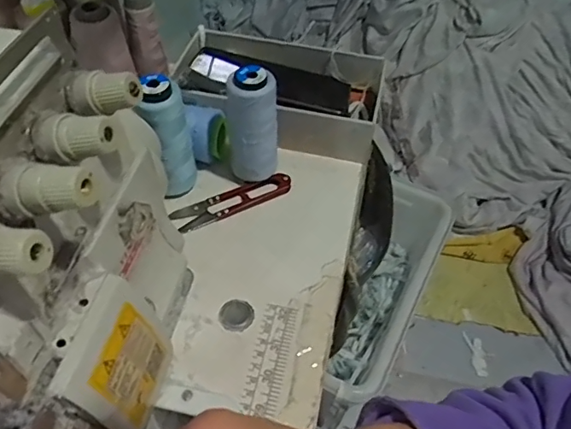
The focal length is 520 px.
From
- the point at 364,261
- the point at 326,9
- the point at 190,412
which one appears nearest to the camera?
the point at 190,412

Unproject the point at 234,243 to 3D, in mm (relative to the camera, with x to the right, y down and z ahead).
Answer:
(-43, 25, 438)

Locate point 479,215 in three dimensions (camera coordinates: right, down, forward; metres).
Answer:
(0.526, 0.003, 1.399)

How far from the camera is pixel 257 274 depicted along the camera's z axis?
423mm

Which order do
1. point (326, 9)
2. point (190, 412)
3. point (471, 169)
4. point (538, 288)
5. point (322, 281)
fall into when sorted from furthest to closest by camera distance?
point (326, 9), point (471, 169), point (538, 288), point (322, 281), point (190, 412)

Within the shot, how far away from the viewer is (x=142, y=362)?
1.000 feet

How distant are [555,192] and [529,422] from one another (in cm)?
127.1

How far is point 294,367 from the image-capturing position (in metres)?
0.37

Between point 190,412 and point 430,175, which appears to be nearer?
point 190,412

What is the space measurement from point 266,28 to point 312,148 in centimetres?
137.9

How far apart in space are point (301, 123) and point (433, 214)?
25.35 inches

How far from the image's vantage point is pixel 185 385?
1.188ft

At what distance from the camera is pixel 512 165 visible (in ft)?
4.66

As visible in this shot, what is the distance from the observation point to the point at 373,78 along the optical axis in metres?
0.54

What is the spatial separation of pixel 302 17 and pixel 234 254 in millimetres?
1449

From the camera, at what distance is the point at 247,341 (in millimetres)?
388

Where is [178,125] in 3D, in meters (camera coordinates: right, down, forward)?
(-0.088, -0.073, 0.424)

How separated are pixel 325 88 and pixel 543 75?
3.717 ft

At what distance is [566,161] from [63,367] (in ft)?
4.95

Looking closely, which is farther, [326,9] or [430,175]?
[326,9]

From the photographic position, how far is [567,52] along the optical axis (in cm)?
140.9

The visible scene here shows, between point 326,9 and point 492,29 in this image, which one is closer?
point 492,29

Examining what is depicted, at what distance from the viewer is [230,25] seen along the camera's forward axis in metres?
1.95
